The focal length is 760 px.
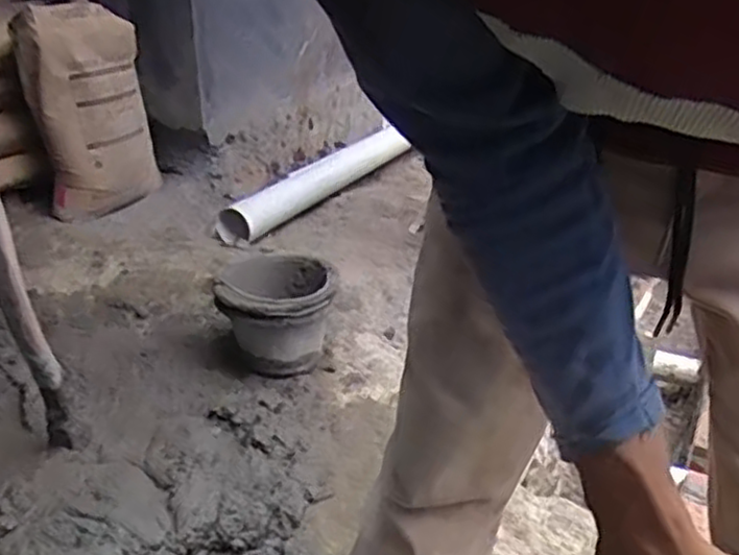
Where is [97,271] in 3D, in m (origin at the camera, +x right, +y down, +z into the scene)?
(-0.752, -0.016, 2.093)

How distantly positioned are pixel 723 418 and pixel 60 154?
2.166 meters

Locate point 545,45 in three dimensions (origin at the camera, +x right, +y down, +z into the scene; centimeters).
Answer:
(7.5, -10.0, 32.4)

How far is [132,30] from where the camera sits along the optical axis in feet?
7.637

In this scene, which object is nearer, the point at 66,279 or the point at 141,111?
the point at 66,279

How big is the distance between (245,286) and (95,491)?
0.528m

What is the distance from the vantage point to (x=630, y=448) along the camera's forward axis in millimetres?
398

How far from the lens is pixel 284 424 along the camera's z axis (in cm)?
140.2

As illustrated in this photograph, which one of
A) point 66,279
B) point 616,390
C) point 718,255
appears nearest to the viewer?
point 616,390

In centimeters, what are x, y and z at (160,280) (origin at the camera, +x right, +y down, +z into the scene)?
(-57.1, 0.7, 206.6)

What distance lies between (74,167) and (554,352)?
2182mm

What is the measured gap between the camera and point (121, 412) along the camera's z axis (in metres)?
1.485

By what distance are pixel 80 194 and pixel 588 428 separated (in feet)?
7.304

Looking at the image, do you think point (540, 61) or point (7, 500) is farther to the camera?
point (7, 500)

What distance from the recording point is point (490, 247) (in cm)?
42.1

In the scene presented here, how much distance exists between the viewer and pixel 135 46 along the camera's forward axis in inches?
92.78

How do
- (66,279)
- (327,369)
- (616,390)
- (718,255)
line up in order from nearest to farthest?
(616,390)
(718,255)
(327,369)
(66,279)

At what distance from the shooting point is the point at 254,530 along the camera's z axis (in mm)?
1144

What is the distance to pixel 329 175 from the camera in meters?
2.851

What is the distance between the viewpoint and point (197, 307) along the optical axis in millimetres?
1924

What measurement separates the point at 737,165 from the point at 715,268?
0.075 m

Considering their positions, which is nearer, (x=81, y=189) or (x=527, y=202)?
(x=527, y=202)

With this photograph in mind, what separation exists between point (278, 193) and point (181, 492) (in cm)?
152.7
